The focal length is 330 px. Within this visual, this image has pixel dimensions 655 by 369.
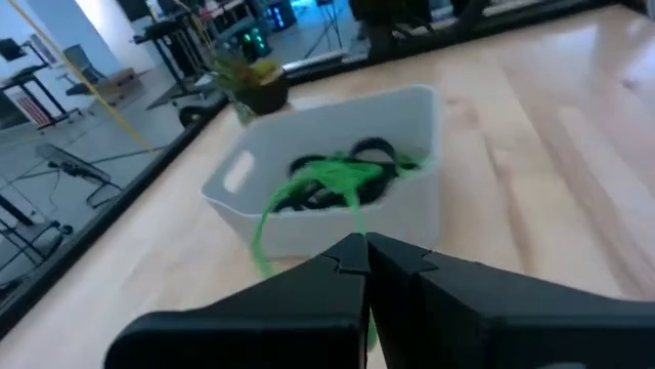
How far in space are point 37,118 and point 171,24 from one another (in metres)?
2.562

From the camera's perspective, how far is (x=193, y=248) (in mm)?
361

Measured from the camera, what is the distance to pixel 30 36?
4.255m

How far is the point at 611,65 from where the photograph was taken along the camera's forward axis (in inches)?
14.86

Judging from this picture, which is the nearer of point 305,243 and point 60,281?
point 305,243

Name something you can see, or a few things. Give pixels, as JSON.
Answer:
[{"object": "green band", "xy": [343, 175]}]

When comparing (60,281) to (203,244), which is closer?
(203,244)

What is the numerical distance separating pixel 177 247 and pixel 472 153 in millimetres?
334

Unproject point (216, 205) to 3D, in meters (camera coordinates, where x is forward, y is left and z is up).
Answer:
(0.269, 0.092, -0.014)

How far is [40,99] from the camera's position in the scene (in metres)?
4.527

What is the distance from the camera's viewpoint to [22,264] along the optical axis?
2284mm

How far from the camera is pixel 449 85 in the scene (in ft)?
1.540

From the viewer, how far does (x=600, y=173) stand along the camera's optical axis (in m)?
0.262

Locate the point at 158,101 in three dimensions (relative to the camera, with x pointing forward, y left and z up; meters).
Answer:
(4.487, 2.344, 1.172)

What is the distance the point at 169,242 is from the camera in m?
0.386

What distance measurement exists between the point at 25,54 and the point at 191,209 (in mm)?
5702

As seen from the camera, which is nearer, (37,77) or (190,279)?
(190,279)

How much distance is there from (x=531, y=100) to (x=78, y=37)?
5.862 meters
